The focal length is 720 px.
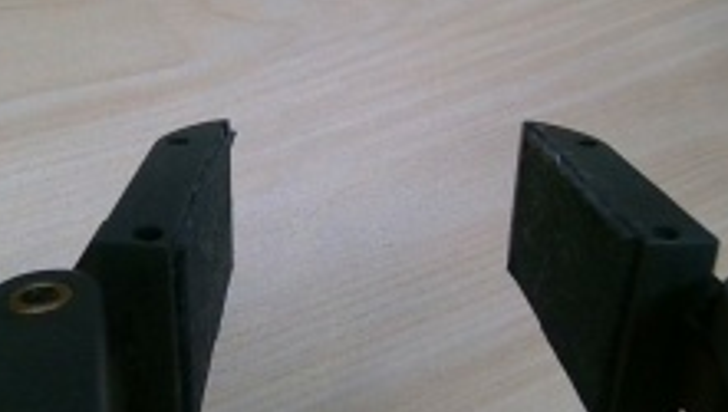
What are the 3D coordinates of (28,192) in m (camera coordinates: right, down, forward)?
(-0.073, -0.003, 0.152)

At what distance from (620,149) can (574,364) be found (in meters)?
0.120

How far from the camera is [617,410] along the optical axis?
3.43 inches

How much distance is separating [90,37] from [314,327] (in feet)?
0.305

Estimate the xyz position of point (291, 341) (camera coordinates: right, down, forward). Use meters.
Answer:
(-0.015, 0.028, 0.151)

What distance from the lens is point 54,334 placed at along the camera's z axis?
6.7cm

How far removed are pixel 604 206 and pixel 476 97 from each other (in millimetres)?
115

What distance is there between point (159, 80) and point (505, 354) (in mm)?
105

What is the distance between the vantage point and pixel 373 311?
159 mm

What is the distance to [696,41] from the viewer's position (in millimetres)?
234

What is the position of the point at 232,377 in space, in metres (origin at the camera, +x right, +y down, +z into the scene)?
(-0.027, 0.034, 0.144)

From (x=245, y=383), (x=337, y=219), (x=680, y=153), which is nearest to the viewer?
(x=245, y=383)

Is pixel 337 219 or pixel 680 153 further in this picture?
pixel 680 153

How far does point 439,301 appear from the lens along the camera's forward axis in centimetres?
16.4

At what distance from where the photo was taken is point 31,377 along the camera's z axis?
62 mm

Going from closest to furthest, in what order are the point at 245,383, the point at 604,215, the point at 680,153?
the point at 604,215 → the point at 245,383 → the point at 680,153

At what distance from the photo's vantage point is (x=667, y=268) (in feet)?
0.264

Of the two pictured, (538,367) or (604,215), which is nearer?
(604,215)

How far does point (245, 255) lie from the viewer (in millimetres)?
158

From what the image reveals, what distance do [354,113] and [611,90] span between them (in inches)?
3.17

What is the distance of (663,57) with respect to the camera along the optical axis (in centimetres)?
22.5
